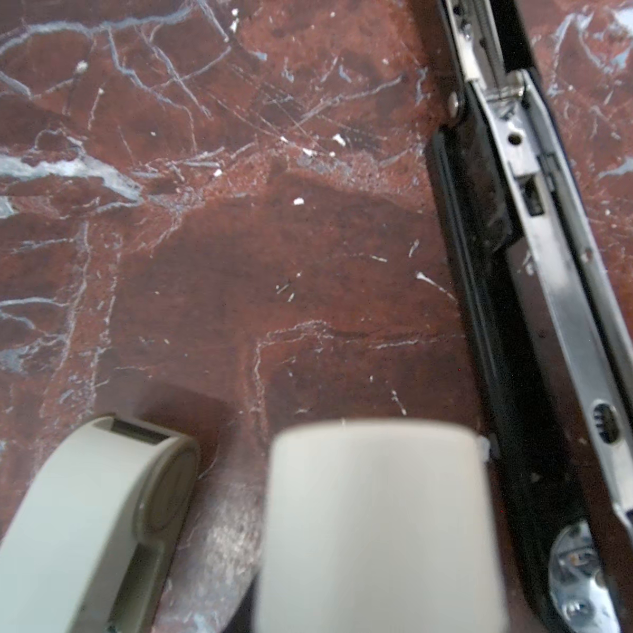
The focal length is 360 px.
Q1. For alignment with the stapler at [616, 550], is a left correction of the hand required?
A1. No

